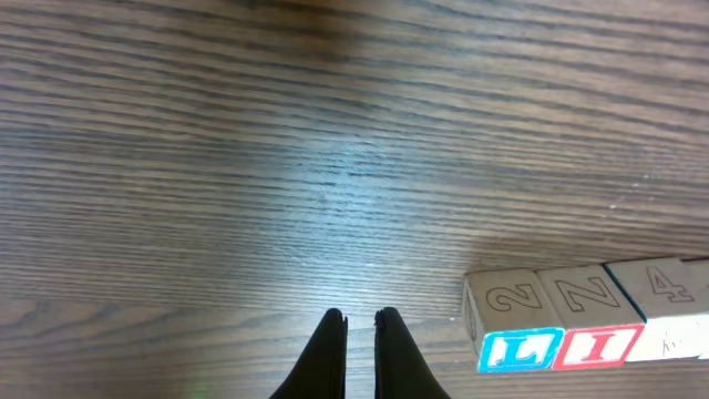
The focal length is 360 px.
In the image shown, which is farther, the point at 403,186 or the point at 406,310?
the point at 406,310

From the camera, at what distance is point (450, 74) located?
0.106 metres

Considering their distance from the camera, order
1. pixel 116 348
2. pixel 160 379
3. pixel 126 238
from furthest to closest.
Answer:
pixel 160 379
pixel 116 348
pixel 126 238

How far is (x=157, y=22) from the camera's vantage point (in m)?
0.096

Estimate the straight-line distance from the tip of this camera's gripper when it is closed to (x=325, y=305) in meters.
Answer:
0.078

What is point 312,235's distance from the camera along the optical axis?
0.144 meters

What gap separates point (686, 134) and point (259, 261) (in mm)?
162

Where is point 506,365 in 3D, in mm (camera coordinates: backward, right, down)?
(-148, 63, 68)

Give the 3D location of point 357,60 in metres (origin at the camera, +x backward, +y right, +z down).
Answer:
(-0.103, 0.000, -0.040)

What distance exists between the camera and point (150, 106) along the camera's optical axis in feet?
0.363

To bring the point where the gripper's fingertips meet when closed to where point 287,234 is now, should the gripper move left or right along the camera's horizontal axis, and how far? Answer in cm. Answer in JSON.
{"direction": "left", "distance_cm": 2.6}

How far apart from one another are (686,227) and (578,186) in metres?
0.056

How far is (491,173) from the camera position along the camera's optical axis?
0.127m

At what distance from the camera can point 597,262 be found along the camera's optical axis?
156mm

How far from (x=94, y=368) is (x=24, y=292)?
0.218 ft

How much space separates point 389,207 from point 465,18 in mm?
67

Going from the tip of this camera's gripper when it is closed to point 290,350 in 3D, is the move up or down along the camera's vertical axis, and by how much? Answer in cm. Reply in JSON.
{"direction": "down", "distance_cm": 4.7}

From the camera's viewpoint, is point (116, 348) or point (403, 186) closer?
point (403, 186)

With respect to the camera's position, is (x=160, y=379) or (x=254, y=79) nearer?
(x=254, y=79)

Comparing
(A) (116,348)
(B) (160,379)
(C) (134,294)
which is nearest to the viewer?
(C) (134,294)

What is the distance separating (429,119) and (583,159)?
58 millimetres

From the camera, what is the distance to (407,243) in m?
0.147

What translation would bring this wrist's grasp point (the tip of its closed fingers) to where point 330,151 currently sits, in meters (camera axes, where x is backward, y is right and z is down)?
(-0.026, -0.007, -0.050)

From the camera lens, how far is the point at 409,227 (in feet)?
0.466

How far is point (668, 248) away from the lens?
151mm

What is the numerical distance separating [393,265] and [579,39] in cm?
10.3

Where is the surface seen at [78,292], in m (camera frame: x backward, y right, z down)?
(-0.162, -0.126, 0.042)
